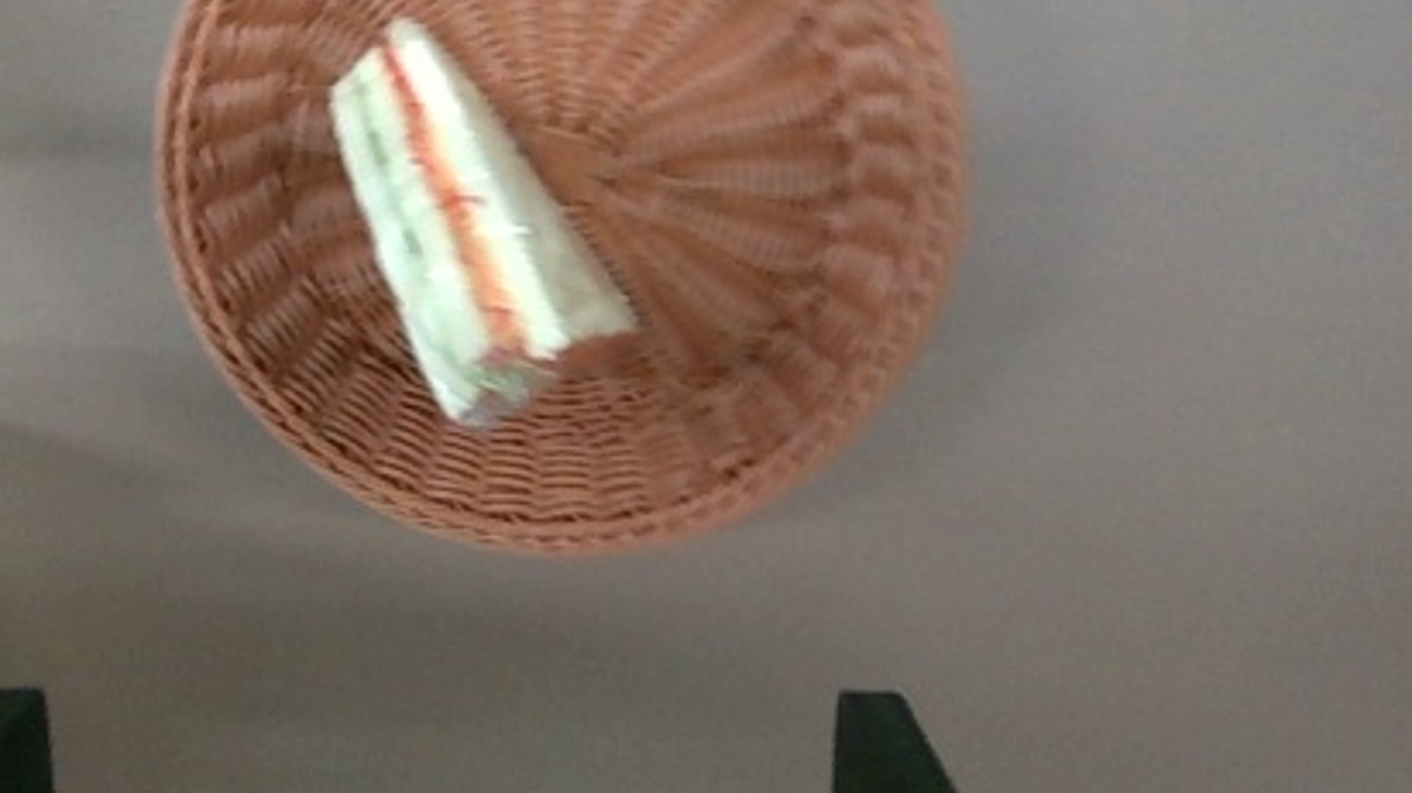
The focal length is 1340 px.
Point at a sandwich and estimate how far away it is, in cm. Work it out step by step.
Position in the image: (472, 228)
Edge pixels: (380, 269), (528, 164)
Size in the image = sqrt((528 - 380)^2 + (269 - 164)^2) = 181 px
Physical size ≈ 6.3 cm
Depth = focal length * physical size / size in the image = 1340 * 6.3 / 181 = 46.6 cm
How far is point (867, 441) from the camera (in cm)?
56.5
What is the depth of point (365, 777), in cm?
62.6
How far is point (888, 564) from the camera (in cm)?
58.0
